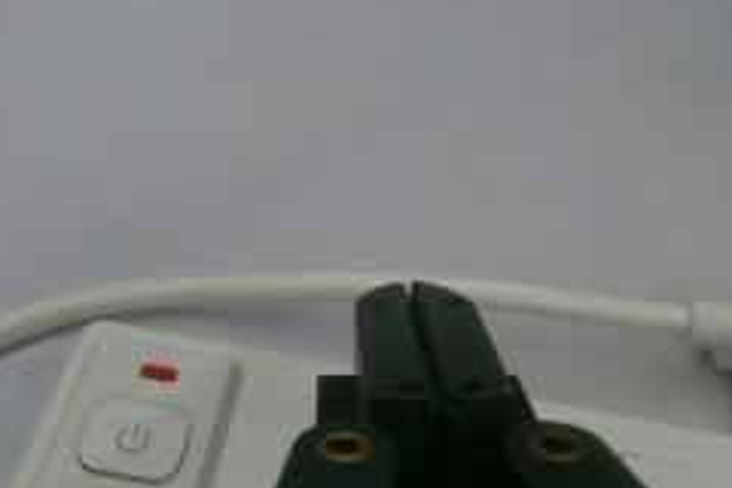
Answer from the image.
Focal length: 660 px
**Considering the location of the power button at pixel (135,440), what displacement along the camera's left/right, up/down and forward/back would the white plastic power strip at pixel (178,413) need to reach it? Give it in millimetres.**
Left 6 mm, then down 4 mm, then back 4 mm.

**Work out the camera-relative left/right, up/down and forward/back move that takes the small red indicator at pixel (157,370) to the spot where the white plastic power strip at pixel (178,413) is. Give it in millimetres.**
Right 5 mm, then down 7 mm, then back 4 mm.

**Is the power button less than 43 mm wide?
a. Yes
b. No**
a

